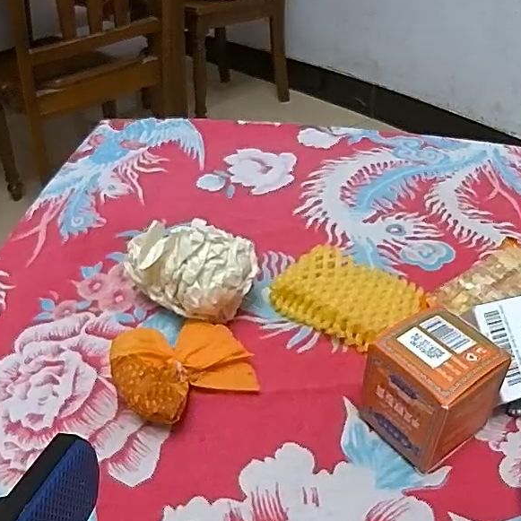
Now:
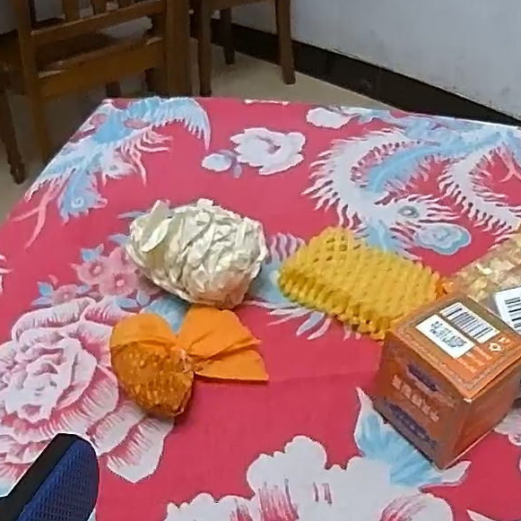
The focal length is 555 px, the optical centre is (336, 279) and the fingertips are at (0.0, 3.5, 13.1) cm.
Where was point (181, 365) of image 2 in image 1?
[177, 377]
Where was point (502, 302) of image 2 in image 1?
[481, 315]
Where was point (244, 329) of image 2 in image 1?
[237, 342]
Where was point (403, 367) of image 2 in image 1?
[386, 377]
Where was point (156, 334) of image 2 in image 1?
[153, 347]
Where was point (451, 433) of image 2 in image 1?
[431, 439]
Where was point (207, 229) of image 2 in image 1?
[201, 247]
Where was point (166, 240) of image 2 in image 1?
[162, 258]
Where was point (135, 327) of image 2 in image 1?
[133, 340]
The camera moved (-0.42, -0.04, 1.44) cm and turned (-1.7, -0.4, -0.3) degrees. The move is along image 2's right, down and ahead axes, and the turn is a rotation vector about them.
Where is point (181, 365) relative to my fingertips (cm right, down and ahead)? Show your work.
Match in image 1: (177, 377)
Lens distortion: small
Without the rotation = (177, 377) rotated by (1.7, 0.4, 0.3) degrees = (181, 359)
Disparity in y = 359 − 365 = -6 px, too small to triangulate
Depth by eye ≈ 23.7 cm
Right of the camera ≈ -6.8 cm
Down from the camera ≈ 3.8 cm
Offset = (right, down, depth) − fingertips = (-6.8, 3.8, 23.7) − (0.0, 3.5, 13.1) = (-6.8, 0.3, 10.6) cm
Would the fingertips close on that exact spot? no
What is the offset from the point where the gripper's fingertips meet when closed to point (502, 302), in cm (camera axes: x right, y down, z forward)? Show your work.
Match in image 1: (481, 315)
Lens distortion: too large to triangulate
Depth by eye ≈ 24.4 cm
Right of the camera ≈ 7.6 cm
Down from the camera ≈ 1.0 cm
Offset = (right, down, depth) − fingertips = (7.6, 1.0, 24.4) − (0.0, 3.5, 13.1) = (7.6, -2.5, 11.3) cm
Would the fingertips close on that exact spot? no
